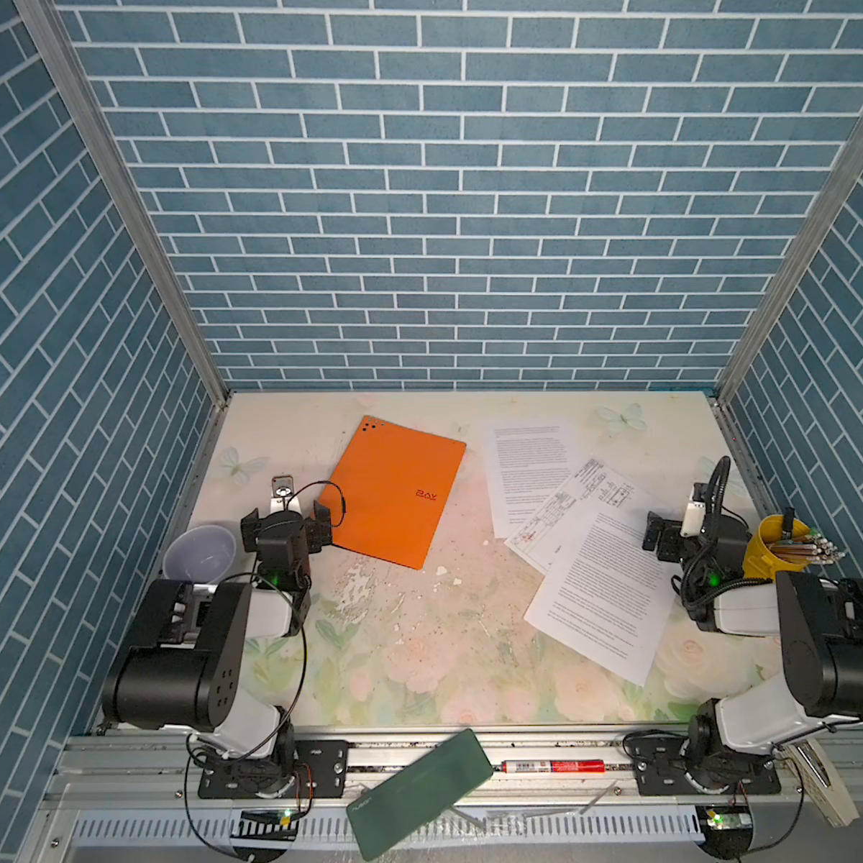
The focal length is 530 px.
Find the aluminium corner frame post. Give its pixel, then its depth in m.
(799, 272), 1.017 m
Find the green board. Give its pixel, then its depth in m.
(461, 755), 0.750 m
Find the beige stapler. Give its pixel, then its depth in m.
(817, 779), 0.726 m
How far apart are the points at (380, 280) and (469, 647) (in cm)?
70.6
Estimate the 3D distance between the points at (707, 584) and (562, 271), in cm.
62.5
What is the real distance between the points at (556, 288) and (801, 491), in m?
0.614
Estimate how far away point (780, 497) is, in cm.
107.7
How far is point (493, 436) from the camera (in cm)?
116.5
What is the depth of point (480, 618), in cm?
89.7
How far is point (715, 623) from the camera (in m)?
0.693
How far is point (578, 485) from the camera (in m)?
1.080
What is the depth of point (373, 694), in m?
0.822
